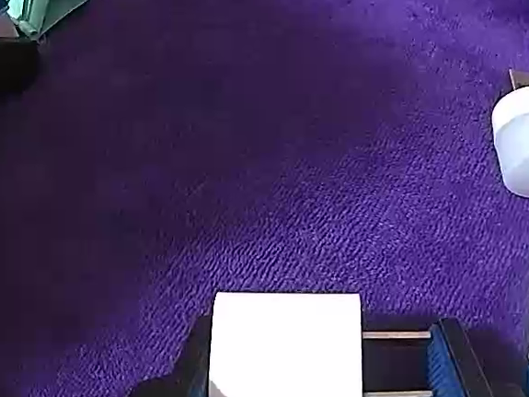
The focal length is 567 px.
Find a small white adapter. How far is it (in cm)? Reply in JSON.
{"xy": [285, 364], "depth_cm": 10.0}
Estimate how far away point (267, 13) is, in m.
0.18
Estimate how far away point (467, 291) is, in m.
0.13
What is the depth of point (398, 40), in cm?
17.3
